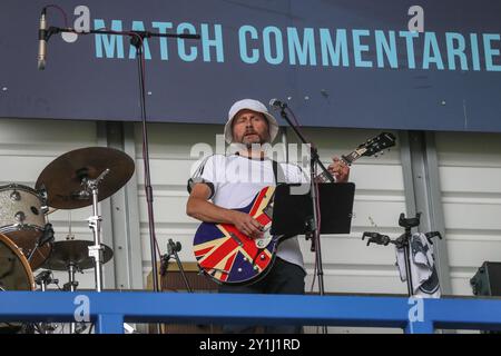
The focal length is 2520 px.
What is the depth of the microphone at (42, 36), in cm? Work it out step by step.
Opposite edges: (44, 9), (40, 69)
Real span parallel to the image plane: about 27.2 cm
Span in the image = sqrt((44 - 40)^2 + (69 - 9)^2) = 60 px
Distance = focal length * real span / span in the image = 2520 * 27.2 / 60 = 1142.4 cm
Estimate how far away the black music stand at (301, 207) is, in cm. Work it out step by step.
Opposite edges: (272, 211), (352, 210)
Real span parallel to the image plane: about 35.3 cm
Span in the image = sqrt((352 - 272)^2 + (211 - 210)^2) = 80 px
Distance = focal length * real span / span in the image = 2520 * 35.3 / 80 = 1112.0 cm
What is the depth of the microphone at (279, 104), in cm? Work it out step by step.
Opposite edges: (269, 101), (287, 107)
Real span parallel to the image plane: about 8.5 cm
Span in the image = sqrt((287 - 269)^2 + (107 - 101)^2) = 19 px
Distance = focal length * real span / span in the image = 2520 * 8.5 / 19 = 1127.4 cm
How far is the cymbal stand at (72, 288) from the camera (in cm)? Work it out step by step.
Opposite edges: (72, 263), (69, 332)
Real span parallel to the image plane: about 35.6 cm
Span in the image = sqrt((72 - 69)^2 + (332 - 263)^2) = 69 px
Distance = focal length * real span / span in the image = 2520 * 35.6 / 69 = 1300.2 cm
